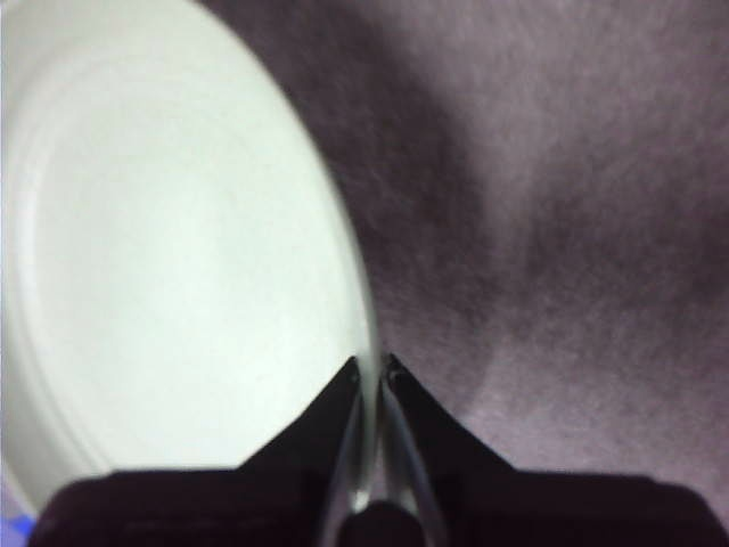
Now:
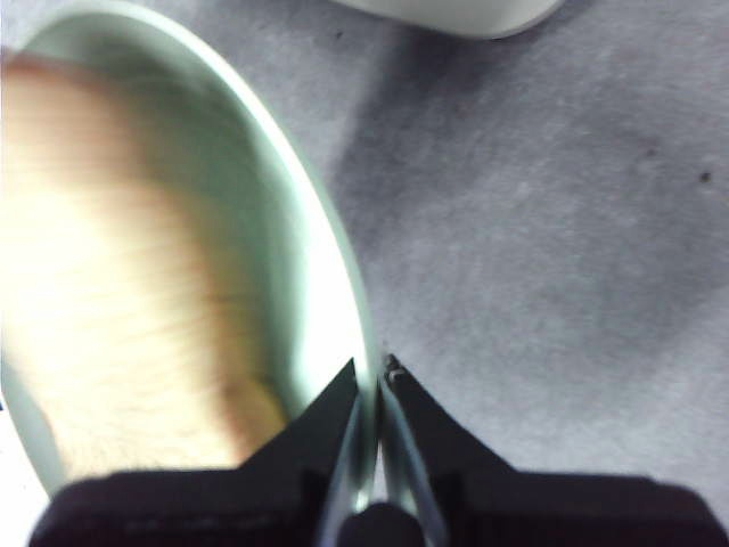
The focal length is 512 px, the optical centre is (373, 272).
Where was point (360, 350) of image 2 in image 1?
moved
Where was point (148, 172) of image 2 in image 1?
out of view
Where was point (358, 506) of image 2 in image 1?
moved
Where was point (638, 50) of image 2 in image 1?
out of view
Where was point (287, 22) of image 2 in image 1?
out of view
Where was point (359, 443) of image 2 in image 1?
on the gripper
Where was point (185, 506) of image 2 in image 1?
on the gripper
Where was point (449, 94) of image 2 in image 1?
out of view
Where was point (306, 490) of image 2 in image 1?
on the gripper
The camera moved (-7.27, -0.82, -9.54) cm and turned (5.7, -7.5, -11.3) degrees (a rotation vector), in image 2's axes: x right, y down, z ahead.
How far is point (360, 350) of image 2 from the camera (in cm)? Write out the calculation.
Match in image 1: it moved, so can't triangulate
Depth ≈ 11.8 cm
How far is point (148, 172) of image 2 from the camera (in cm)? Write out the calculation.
Match in image 1: out of view, so can't triangulate
Depth ≈ 16.3 cm
